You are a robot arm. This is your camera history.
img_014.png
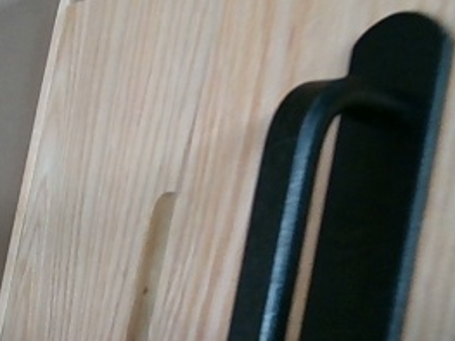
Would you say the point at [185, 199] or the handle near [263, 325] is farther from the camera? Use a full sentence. In this photo, of the point at [185, 199] and the handle near [263, 325], the more distant one is the point at [185, 199].
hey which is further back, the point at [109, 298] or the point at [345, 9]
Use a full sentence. Of the point at [109, 298] and the point at [345, 9], the one sitting further away is the point at [109, 298].
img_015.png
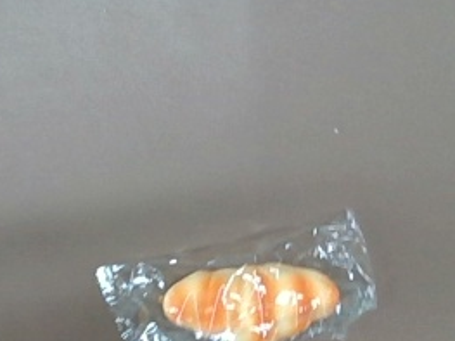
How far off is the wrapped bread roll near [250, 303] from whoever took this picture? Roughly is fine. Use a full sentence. The distance from the camera to the wrapped bread roll near [250, 303] comes out to 499 mm.
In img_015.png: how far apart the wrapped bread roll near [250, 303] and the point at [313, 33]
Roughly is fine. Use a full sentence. From the wrapped bread roll near [250, 303] to the point at [313, 33] it is 206 mm.
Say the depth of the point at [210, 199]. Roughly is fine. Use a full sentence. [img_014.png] The point at [210, 199] has a depth from the camera of 222 mm.
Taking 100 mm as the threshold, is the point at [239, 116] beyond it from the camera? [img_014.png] Yes.
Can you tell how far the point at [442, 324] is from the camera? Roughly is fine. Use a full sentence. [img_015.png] Looking through the camera, the point at [442, 324] is about 562 mm away.
